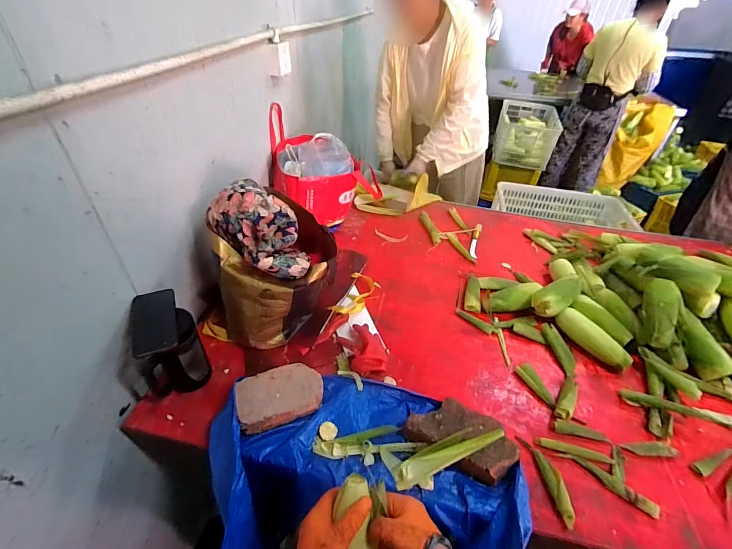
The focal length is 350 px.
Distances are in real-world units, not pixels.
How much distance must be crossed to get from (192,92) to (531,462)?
1.067 m

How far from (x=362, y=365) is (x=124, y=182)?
24.23 inches

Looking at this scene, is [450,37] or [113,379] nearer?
[113,379]

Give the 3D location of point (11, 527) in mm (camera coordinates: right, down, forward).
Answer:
(-557, 398, 551)

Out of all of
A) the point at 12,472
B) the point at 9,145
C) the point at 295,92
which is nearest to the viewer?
the point at 9,145

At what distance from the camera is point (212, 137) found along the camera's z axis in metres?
0.890

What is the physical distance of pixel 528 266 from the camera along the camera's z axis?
1.264 metres

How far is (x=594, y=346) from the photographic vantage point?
906 millimetres

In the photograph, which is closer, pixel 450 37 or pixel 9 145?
pixel 9 145

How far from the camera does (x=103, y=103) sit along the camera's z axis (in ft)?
1.949

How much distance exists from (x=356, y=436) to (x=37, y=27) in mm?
822

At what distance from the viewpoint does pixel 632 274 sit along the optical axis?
1038 millimetres

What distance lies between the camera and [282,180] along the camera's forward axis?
1162 mm

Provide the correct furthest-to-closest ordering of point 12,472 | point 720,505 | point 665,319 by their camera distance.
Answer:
point 665,319 → point 720,505 → point 12,472

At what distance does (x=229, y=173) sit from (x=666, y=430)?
1221 millimetres

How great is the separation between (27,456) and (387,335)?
0.718 meters

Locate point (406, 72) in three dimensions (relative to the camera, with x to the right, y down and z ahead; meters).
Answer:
(0.183, -0.909, 1.578)

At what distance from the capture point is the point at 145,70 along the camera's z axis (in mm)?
630

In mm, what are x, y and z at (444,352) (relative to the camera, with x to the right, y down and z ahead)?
(204, 202, 914)

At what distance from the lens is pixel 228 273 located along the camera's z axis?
74.8 cm

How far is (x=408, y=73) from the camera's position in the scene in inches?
62.05

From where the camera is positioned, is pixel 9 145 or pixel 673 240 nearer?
pixel 9 145

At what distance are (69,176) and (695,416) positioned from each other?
1325 millimetres
